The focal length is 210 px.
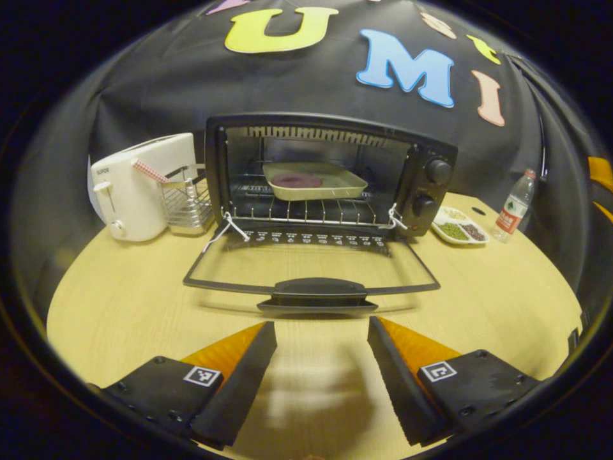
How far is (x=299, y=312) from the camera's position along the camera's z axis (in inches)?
6.96

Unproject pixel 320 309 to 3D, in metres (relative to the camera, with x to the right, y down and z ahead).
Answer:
(0.012, 0.084, 0.176)

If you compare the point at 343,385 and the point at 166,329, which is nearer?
the point at 343,385

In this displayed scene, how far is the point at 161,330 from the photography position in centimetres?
15.8

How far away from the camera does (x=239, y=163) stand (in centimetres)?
31.6

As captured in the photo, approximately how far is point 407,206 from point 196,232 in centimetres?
35.0

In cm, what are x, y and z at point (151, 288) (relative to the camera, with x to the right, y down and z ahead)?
(-21.4, 8.8, 20.8)

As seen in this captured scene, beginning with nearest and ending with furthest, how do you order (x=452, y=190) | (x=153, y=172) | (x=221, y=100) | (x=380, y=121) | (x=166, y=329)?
(x=166, y=329)
(x=153, y=172)
(x=221, y=100)
(x=380, y=121)
(x=452, y=190)

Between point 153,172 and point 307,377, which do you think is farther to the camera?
point 153,172

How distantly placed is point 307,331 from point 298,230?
0.569 feet

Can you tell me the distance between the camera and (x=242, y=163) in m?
0.330

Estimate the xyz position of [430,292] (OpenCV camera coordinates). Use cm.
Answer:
(16.6, 9.6, 22.7)

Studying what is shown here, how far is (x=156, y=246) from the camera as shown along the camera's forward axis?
28.7 centimetres

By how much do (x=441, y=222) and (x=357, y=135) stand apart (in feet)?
0.998

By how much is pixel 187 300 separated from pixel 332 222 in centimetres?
24.0

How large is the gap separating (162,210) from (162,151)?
117mm

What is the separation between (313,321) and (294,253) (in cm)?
12.3

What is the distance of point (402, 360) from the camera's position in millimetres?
76

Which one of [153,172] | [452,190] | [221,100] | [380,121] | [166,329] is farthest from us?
[452,190]

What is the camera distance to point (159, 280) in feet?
0.732

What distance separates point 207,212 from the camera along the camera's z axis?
33.5 centimetres

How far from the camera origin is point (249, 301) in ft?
0.701
